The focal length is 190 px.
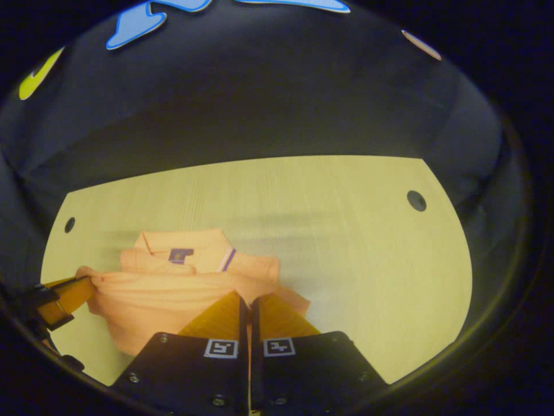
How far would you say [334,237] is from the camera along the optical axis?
11.19 inches

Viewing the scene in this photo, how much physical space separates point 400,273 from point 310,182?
0.834ft

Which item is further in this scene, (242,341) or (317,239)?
(317,239)

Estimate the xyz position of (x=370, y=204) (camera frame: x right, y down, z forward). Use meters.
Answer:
(0.179, -0.008, 0.323)

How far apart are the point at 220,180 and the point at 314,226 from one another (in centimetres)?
21.3

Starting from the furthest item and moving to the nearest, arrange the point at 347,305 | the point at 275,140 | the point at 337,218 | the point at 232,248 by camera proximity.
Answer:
the point at 275,140 > the point at 337,218 > the point at 232,248 > the point at 347,305

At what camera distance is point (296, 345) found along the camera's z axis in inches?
2.40

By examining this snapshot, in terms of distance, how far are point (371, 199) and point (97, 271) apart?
56.0 centimetres

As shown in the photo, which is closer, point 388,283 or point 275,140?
point 388,283

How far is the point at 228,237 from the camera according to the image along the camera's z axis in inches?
11.14

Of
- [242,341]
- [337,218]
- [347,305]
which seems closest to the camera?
[242,341]

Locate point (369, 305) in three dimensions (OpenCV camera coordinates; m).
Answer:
(0.142, 0.157, 0.212)

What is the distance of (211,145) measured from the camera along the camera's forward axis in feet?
1.168

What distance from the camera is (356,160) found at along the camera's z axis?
0.401 meters

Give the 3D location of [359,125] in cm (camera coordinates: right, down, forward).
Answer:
(18.8, -20.1, 34.0)

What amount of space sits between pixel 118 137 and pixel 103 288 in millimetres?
362

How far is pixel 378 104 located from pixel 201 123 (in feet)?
1.207

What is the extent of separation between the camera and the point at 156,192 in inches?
13.46

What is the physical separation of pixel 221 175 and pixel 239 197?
8.1cm

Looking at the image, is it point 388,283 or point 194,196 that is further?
point 194,196

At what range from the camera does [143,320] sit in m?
0.170

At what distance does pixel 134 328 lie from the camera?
0.156 metres

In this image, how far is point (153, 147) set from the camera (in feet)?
1.070
